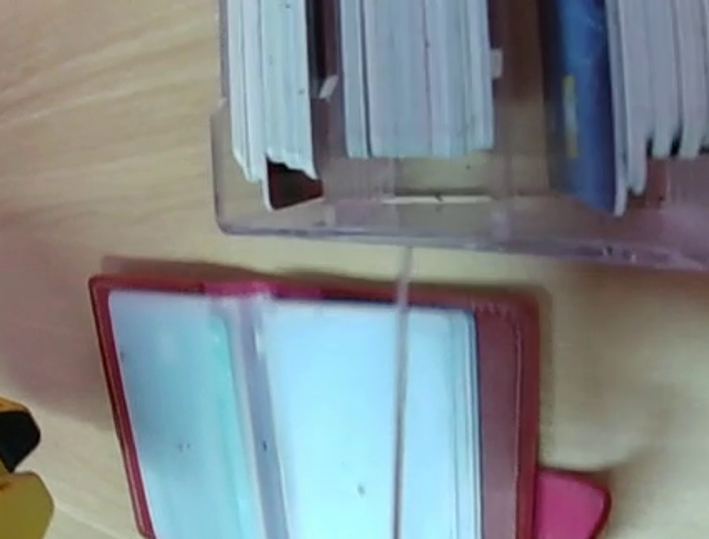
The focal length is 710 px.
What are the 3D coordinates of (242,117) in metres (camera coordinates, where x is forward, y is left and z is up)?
(0.115, 0.019, 0.025)

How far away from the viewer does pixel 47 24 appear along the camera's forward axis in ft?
0.803

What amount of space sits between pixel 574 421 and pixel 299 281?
81 millimetres

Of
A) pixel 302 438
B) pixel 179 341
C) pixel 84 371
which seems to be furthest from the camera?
pixel 84 371

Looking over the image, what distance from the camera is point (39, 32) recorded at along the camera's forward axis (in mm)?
249

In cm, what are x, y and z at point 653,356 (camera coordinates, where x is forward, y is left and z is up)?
(13.9, -6.3, -1.8)

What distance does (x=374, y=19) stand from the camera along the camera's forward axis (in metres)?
0.087

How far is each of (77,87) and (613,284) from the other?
19.5cm

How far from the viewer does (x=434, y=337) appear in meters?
0.161

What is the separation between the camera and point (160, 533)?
0.780ft

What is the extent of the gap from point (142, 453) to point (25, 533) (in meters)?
0.056

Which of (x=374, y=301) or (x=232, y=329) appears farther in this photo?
(x=232, y=329)

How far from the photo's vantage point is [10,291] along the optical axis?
0.290 metres

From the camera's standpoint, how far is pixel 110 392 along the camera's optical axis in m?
0.243

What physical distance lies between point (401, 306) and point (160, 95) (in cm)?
10.6

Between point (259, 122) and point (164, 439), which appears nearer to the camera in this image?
point (259, 122)

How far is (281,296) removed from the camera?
0.189 metres

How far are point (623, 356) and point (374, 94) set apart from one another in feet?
0.286

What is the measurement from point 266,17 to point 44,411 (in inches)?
9.64

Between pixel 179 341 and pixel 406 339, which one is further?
pixel 179 341

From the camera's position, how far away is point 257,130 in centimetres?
11.4

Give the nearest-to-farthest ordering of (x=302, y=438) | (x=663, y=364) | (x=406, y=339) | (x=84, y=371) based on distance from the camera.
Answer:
(x=663, y=364) → (x=406, y=339) → (x=302, y=438) → (x=84, y=371)

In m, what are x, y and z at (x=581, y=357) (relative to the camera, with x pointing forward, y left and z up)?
(0.148, -0.050, -0.019)
